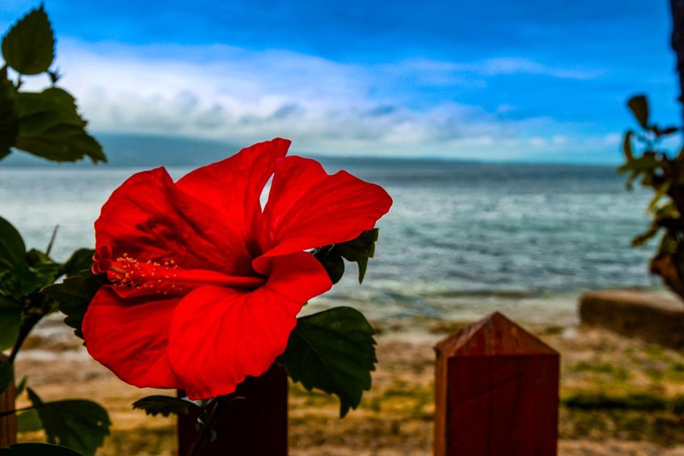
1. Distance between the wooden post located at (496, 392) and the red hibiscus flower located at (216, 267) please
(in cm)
27.4 centimetres
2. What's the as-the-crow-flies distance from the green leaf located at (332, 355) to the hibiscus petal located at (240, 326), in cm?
9.3 centimetres
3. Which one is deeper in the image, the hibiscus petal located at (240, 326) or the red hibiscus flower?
the red hibiscus flower
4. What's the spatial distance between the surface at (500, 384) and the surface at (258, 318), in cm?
29.7 centimetres
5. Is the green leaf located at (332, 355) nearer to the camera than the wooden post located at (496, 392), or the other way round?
the green leaf
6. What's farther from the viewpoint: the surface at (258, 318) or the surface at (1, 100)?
the surface at (1, 100)
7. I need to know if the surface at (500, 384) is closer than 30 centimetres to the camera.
no
